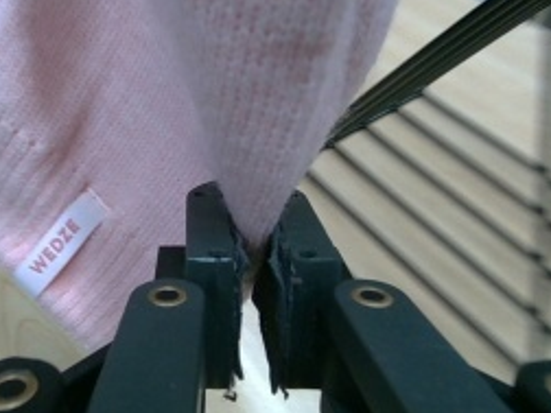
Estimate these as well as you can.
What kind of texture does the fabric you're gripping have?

It has a knitted texture made of small, regular stitches.

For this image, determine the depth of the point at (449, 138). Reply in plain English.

The camera is 35 cm from the point at (449, 138).

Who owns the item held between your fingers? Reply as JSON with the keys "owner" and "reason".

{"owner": null, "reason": "The photo doesn't show who owns it."}

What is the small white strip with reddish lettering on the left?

A fabric brand label

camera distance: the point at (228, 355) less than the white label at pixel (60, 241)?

yes

